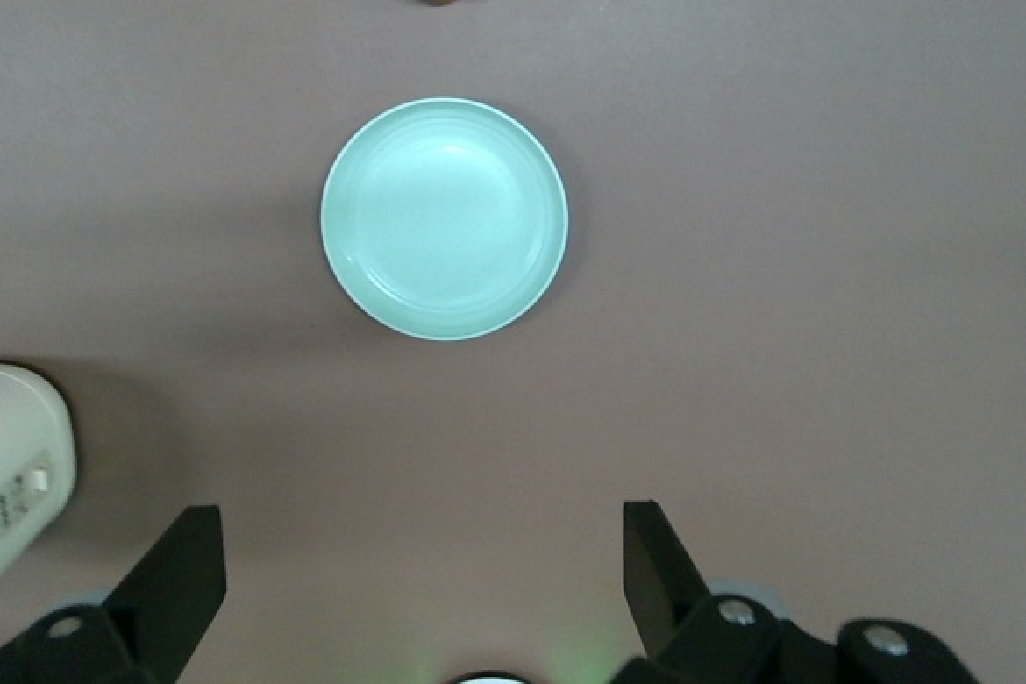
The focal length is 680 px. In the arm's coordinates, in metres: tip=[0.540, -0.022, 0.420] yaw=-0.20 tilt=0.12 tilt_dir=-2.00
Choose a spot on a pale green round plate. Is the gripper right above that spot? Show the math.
Pale green round plate: at (442, 206)
Spot straight below the gripper: (475, 208)
Error right in the picture ≈ -0.026 m
Error up in the picture ≈ 0.002 m
Picture right, in the arm's axes = (cos(yaw), sin(yaw)) = (cos(-0.20), sin(-0.20)) = (0.980, -0.199)
Picture up, in the arm's axes = (-sin(yaw), cos(yaw)) = (0.199, 0.980)
Move = error right · picture right + error up · picture up = -0.026 · (0.980, -0.199) + 0.002 · (0.199, 0.980) = (-0.025, 0.007) m
Target = tip + move = (0.540, -0.022) + (-0.025, 0.007) = (0.515, -0.015) m
Length of the move = √((-0.025)² + 0.007²) = 0.026 m
Lined up (within 0.02 m)? 0.026 ≥ 0.02, so no
